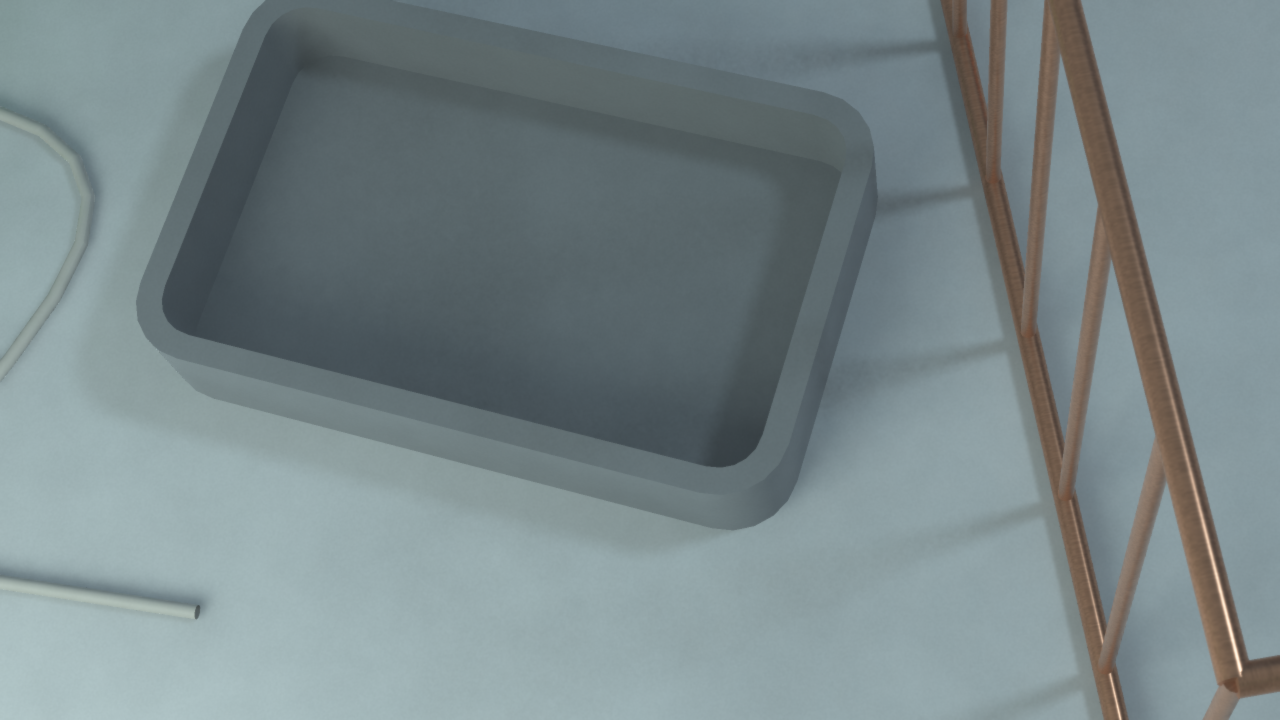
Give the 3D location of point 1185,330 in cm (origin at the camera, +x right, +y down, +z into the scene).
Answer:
(14.4, -0.8, 58.8)

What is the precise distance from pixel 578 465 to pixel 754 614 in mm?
60

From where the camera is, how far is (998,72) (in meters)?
0.545

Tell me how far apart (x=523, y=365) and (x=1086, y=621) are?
16.4 cm

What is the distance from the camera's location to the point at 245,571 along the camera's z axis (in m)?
0.599

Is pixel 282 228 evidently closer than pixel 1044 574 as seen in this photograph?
No

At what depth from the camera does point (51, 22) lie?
669 millimetres

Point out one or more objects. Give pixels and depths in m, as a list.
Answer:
- tray [518,253]: 0.618 m

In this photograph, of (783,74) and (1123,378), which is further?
(783,74)

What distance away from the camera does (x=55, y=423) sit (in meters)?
0.622

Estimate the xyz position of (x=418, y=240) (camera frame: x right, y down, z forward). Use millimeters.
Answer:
(-62, -33, 624)

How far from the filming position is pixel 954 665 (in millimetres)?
565

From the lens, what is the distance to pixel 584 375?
1.978 feet

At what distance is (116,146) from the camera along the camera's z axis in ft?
2.136

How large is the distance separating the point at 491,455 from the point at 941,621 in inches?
4.87

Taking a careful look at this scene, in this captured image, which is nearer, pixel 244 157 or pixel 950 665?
pixel 950 665

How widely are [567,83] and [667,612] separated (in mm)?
150

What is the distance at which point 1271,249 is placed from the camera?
0.593 metres
